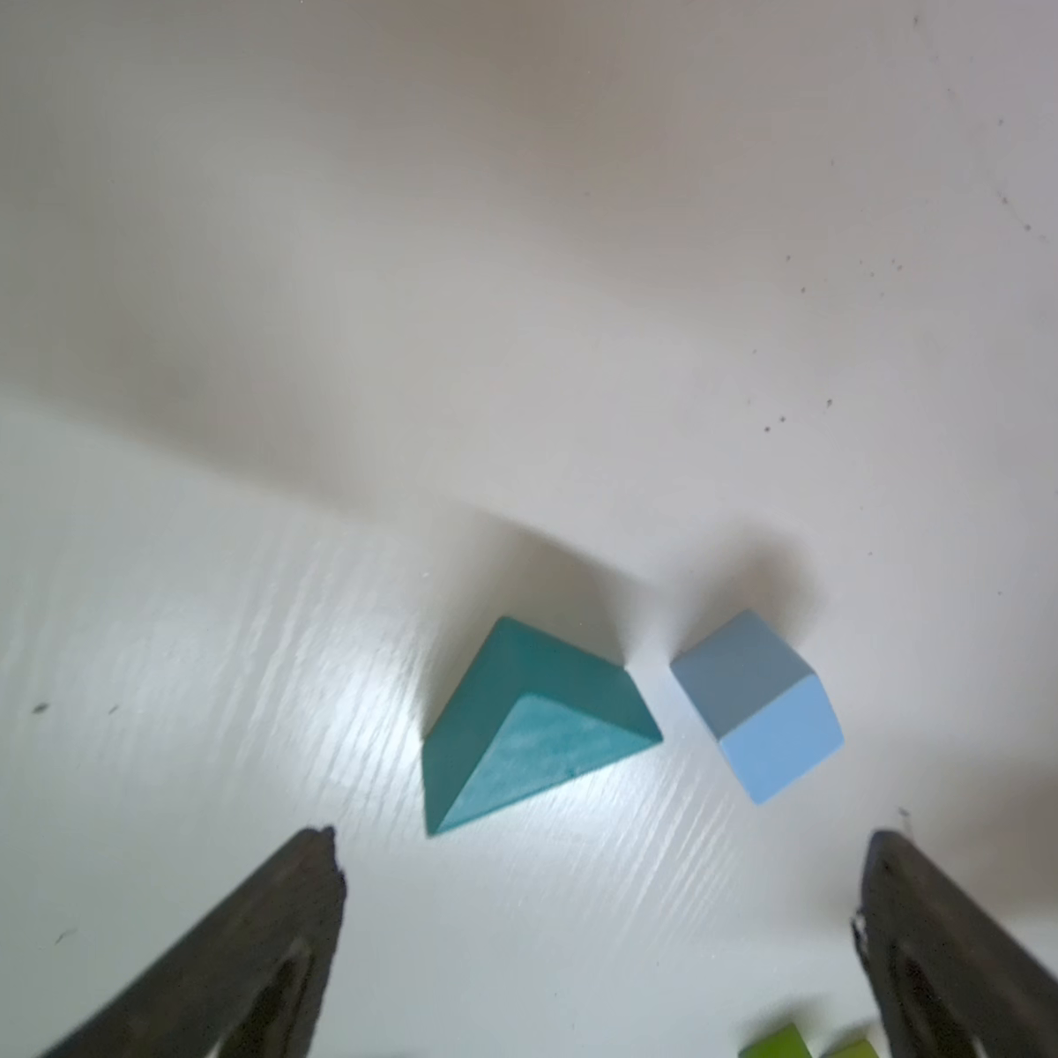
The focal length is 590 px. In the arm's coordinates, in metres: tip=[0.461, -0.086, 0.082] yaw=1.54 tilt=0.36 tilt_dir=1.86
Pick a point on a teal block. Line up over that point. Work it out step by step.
Teal block: at (546, 714)
Where the gripper would land: (544, 720)
Error right in the picture ≈ 0.001 m
Error up in the picture ≈ 0.001 m
Picture right, in the arm's axes = (cos(yaw), sin(yaw)) = (cos(1.54), sin(1.54)) = (0.031, 1.000)
Picture up, in the arm's axes = (-sin(yaw), cos(yaw)) = (-1.000, 0.031)
Move = error right × picture right + error up × picture up = 0.001 × (0.031, 1.000) + 0.001 × (-1.000, 0.031) = (-0.001, 0.001) m
Target = tip + move = (0.461, -0.086) + (-0.001, 0.001) = (0.460, -0.085) m
Length of the move = √((-0.001)² + 0.001²) = 0.001 m
Lined up before moving (within 0.02 m)? 0.001 < 0.02, so yes
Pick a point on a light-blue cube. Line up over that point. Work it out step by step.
Light-blue cube: at (752, 685)
Where the gripper would land: (544, 720)
Error right in the picture ≈ 0.056 m
Error up in the picture ≈ -0.007 m (measured in the arm's xy plane; from this camera angle, the point appears above the landing spot)
Picture right, in the arm's axes = (cos(yaw), sin(yaw)) = (cos(1.54), sin(1.54)) = (0.031, 1.000)
Picture up, in the arm's axes = (-sin(yaw), cos(yaw)) = (-1.000, 0.031)
Move = error right × picture right + error up × picture up = 0.056 × (0.031, 1.000) + (-0.007) × (-1.000, 0.031) = (0.009, 0.056) m
Target = tip + move = (0.461, -0.086) + (0.009, 0.056) = (0.470, -0.030) m
Length of the move = √(0.009² + 0.056²) = 0.057 m
Lined up before moving (within 0.02 m)? 0.057 ≥ 0.02, so no
